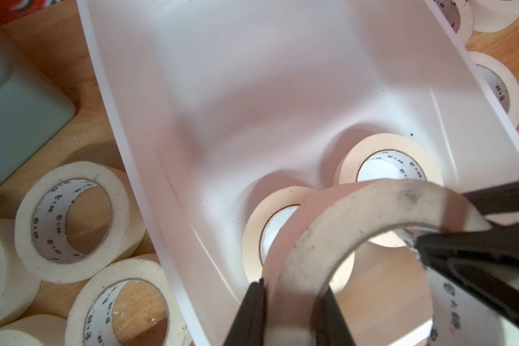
Query: Nudging the roll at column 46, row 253 so it sits further from the image's vertical centre line means moving it which way, left or right?
Result: left
Query: To approach the roll from its side facing away from the gripper, should you come in from the right or left, in the camera's view?
Result: left
